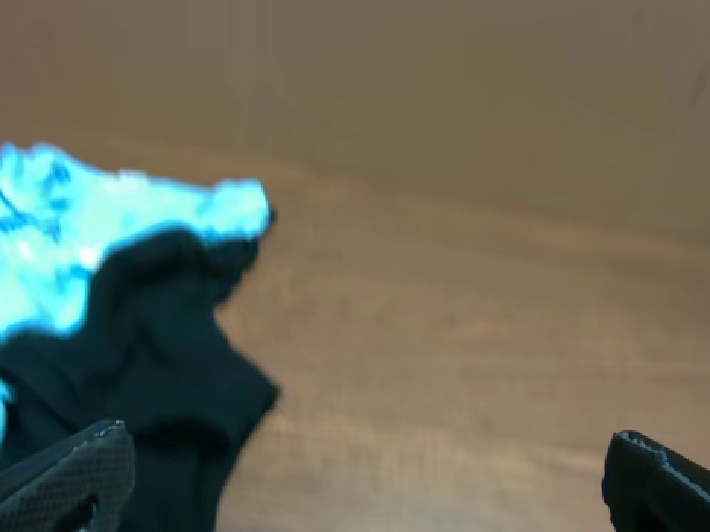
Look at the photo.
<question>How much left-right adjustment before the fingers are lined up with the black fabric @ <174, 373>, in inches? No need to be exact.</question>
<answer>The lateral move that lines the hand up with the black fabric @ <174, 373> is 4 in to the left.</answer>
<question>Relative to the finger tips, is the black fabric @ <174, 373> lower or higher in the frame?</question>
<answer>The black fabric @ <174, 373> is higher in the frame.</answer>
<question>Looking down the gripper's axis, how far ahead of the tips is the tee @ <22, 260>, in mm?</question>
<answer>In the gripper's forward direction, the gap from the tips to the tee @ <22, 260> measures 206 mm.</answer>
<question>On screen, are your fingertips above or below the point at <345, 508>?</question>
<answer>The fingertips appear above the point at <345, 508> in the photo.</answer>
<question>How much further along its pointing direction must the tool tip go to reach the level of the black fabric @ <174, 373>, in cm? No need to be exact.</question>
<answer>Measured along the approach axis, the fingertips are short of the black fabric @ <174, 373> by 15 cm.</answer>
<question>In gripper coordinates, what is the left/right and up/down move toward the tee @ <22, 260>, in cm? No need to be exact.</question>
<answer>The in-plane displacement from the gripper axis to the tee @ <22, 260> amounts to 22 cm to the left and 5 cm down.</answer>
